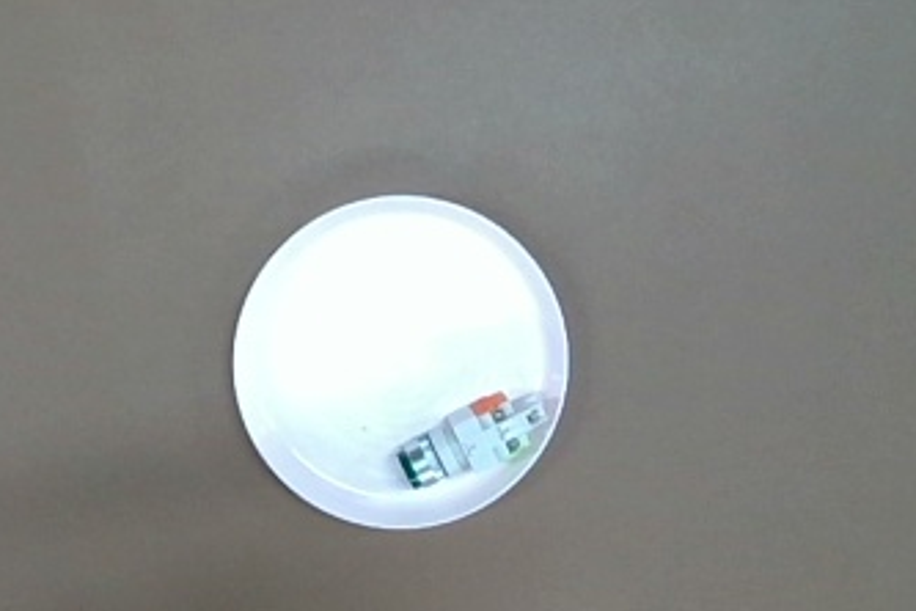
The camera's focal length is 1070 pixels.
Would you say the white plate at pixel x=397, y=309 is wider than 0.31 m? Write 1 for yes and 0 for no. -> 0
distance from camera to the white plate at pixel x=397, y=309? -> 0.60 m
